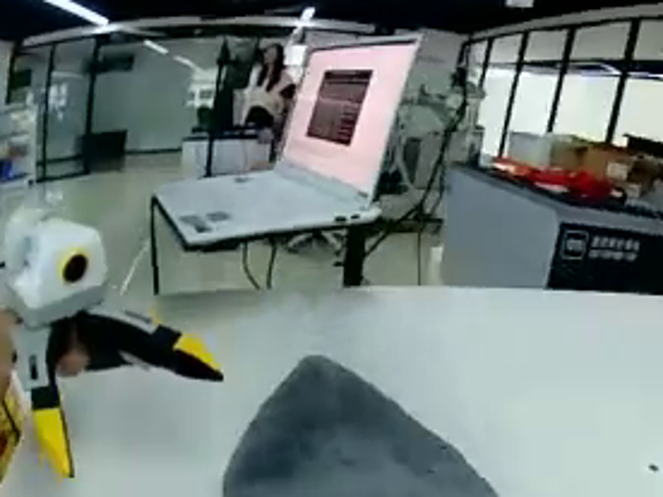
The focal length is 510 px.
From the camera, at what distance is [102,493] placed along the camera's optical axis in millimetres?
337

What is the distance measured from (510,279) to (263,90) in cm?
305.5

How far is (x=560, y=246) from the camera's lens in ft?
6.800

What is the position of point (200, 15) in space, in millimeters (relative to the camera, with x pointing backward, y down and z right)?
(-6038, -3081, -1895)

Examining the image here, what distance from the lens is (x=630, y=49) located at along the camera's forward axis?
3.684m

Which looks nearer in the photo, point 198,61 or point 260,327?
point 260,327

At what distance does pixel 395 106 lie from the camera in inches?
25.29

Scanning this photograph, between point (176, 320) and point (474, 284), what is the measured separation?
95.61 inches

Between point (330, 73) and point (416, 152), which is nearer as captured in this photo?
point (330, 73)

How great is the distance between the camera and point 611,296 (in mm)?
836

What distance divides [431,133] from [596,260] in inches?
106.07

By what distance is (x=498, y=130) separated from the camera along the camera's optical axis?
19.651 ft

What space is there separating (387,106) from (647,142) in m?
3.530

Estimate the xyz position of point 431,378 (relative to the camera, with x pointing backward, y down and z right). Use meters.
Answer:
(-0.519, 0.139, 0.105)

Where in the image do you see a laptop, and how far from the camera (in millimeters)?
(294, 193), 762 millimeters

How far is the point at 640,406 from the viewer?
0.464 m

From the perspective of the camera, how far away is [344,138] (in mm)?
739

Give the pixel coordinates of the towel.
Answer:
(354, 481)
